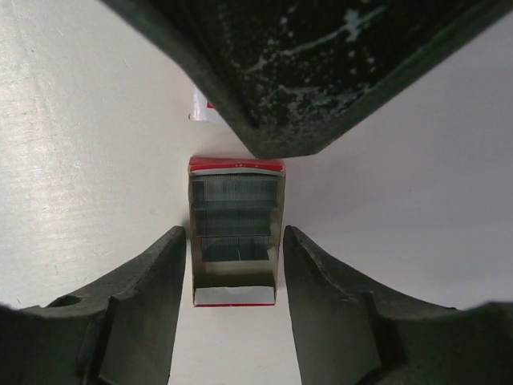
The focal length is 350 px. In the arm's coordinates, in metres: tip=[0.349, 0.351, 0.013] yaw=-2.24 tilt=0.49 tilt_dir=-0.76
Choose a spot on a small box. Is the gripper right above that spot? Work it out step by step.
Small box: pixel (236, 188)
Where the gripper would land: (233, 232)
Offset right in the picture ≈ 0.000 m
Offset up in the picture ≈ 0.022 m
Picture right, in the arm's axes = (cos(yaw), sin(yaw)) = (cos(-2.24), sin(-2.24)) = (-0.620, -0.784)
Picture up, in the arm's axes = (-sin(yaw), cos(yaw)) = (0.784, -0.620)
Move = offset right × picture right + offset up × picture up = 0.000 × (-0.620, -0.784) + 0.022 × (0.784, -0.620) = (0.017, -0.014) m
Target = tip + move = (0.349, 0.351) + (0.017, -0.014) = (0.366, 0.337) m
Distance to move = √(0.017² + (-0.014)²) = 0.022 m
Lined up (within 0.02 m)? 0.022 ≥ 0.02, so no
